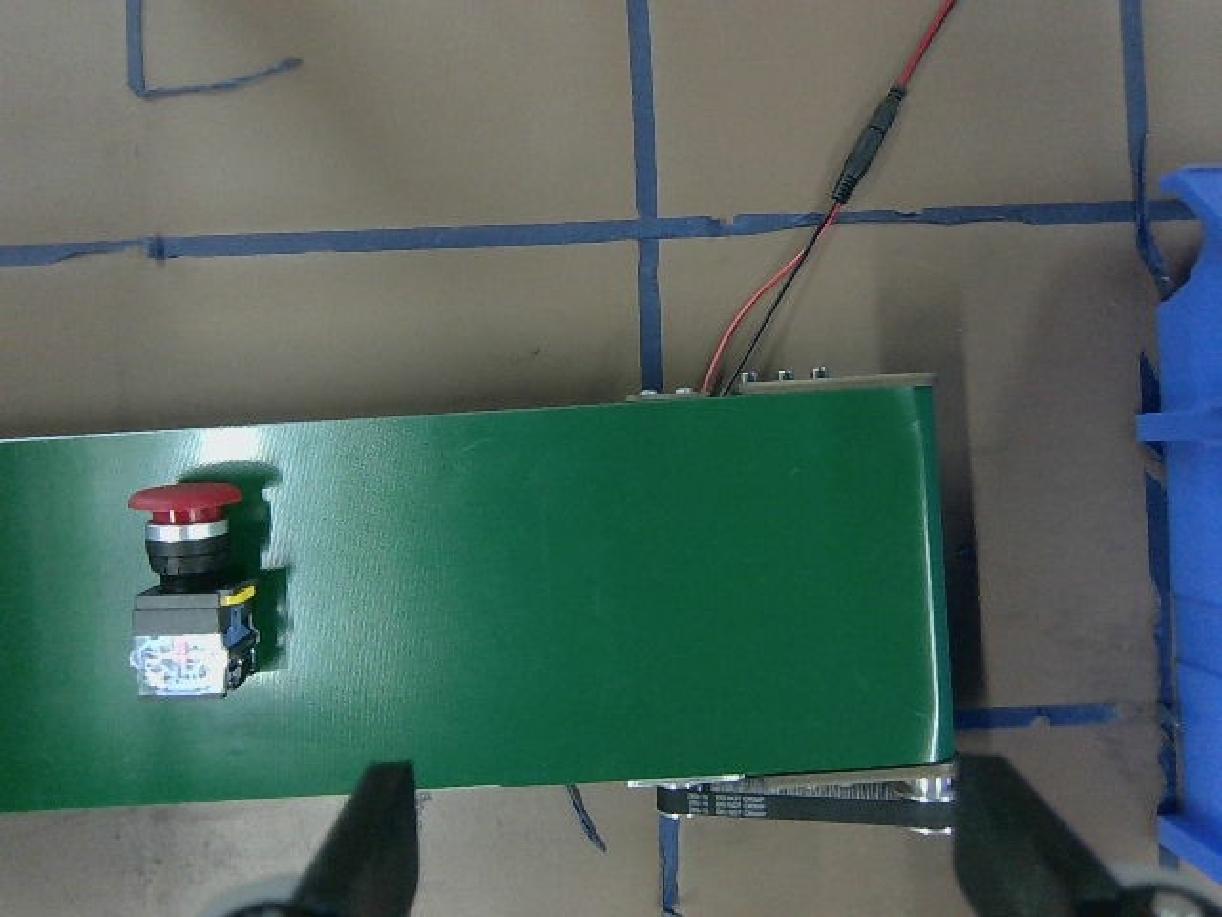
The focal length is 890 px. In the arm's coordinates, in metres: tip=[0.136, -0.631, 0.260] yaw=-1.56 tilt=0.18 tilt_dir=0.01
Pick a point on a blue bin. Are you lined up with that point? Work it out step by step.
Blue bin: at (1186, 425)
Spot straight below the gripper: (648, 635)
Offset right in the image ~ 0.234 m
Offset up in the image ~ 0.080 m
Image right, in the arm's axes = (cos(yaw), sin(yaw)) = (cos(-1.56), sin(-1.56)) = (0.011, -1.000)
Image up, in the arm's axes = (-sin(yaw), cos(yaw)) = (1.000, 0.011)
Move = offset right * image right + offset up * image up = 0.234 * (0.011, -1.000) + 0.080 * (1.000, 0.011) = (0.083, -0.233) m
Target = tip + move = (0.136, -0.631) + (0.083, -0.233) = (0.219, -0.864) m
Distance to move = sqrt(0.083**2 + (-0.233)**2) = 0.247 m
Lined up (within 0.02 m)? 0.247 >= 0.02, so no
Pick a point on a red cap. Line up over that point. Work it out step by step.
Red cap: at (180, 505)
Spot straight below the gripper: (648, 635)
Offset right in the image ~ -0.177 m
Offset up in the image ~ 0.056 m
Image right, in the arm's axes = (cos(yaw), sin(yaw)) = (cos(-1.56), sin(-1.56)) = (0.011, -1.000)
Image up, in the arm's axes = (-sin(yaw), cos(yaw)) = (1.000, 0.011)
Move = offset right * image right + offset up * image up = -0.177 * (0.011, -1.000) + 0.056 * (1.000, 0.011) = (0.054, 0.178) m
Target = tip + move = (0.136, -0.631) + (0.054, 0.178) = (0.190, -0.453) m
Distance to move = sqrt(0.054**2 + 0.178**2) = 0.186 m
Already lined up (within 0.02 m)? 0.186 >= 0.02, so no
